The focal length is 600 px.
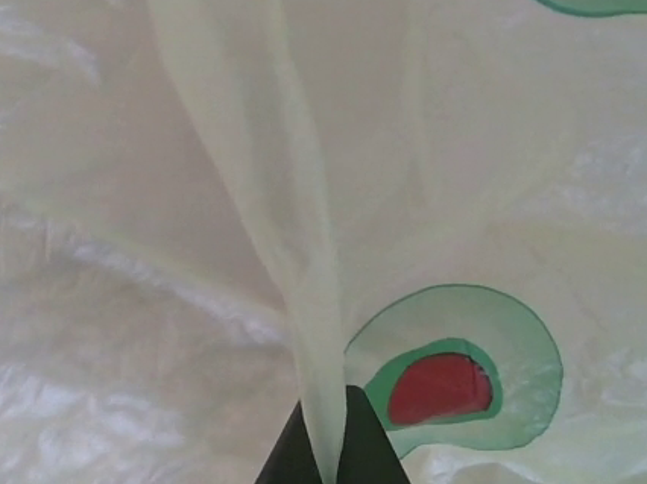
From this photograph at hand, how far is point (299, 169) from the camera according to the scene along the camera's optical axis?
0.413 feet

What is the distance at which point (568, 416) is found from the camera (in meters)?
0.14

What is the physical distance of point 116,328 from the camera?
0.403 ft

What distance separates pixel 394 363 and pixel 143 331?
53mm

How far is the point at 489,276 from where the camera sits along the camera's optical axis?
13.2 centimetres

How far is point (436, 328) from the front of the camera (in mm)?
131

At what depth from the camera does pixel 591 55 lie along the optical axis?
0.13 metres

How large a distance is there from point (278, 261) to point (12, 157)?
5.6 centimetres

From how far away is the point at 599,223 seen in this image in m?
0.13

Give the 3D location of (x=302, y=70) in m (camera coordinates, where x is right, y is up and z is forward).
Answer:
(-0.004, 0.037, 0.126)

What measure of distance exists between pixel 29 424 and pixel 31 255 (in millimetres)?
34

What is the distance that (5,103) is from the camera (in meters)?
0.11

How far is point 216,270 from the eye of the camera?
0.410 feet

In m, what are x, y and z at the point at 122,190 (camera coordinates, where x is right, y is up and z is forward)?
(-0.041, 0.011, 0.121)

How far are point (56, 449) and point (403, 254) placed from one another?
0.08 m

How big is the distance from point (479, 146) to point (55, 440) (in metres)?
0.11

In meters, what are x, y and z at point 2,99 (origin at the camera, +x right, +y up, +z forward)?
(-0.062, 0.028, 0.114)

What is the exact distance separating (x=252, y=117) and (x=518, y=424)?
90 mm
